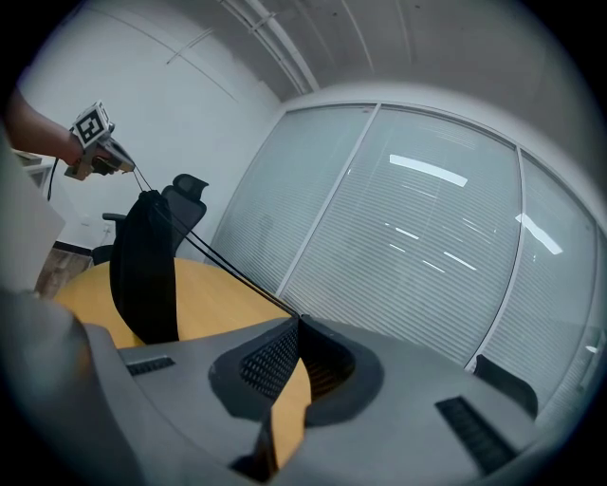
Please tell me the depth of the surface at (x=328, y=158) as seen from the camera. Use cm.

90.4 cm

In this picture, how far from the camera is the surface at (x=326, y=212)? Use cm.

83.1 cm

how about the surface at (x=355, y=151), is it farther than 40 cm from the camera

yes

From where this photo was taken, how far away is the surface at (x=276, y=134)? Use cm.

129.5 cm

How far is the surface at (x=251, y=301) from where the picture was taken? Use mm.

648 mm

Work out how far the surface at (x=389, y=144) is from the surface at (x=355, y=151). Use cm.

22.3 cm

